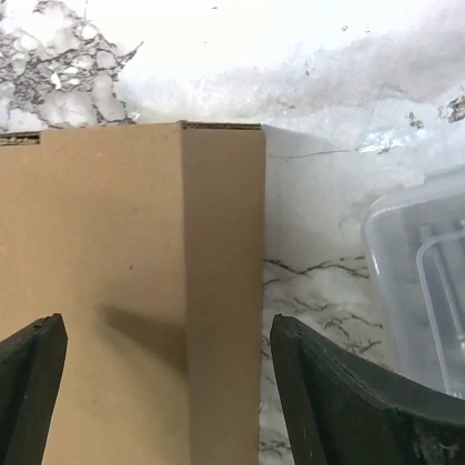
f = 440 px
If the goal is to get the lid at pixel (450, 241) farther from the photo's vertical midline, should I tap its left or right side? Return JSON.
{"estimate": "left"}
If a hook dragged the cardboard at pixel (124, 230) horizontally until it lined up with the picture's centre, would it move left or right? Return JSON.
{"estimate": "right"}
